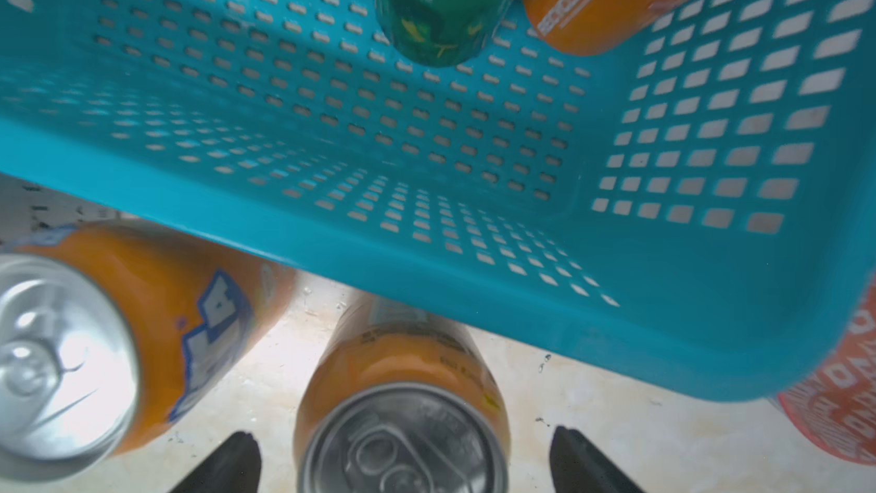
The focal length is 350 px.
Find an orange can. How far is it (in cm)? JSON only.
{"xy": [401, 444], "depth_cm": 8.8}
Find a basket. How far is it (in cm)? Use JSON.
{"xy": [644, 205], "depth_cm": 15.3}
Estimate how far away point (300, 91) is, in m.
0.18
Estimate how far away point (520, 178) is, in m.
0.19
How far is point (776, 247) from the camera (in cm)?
10.7
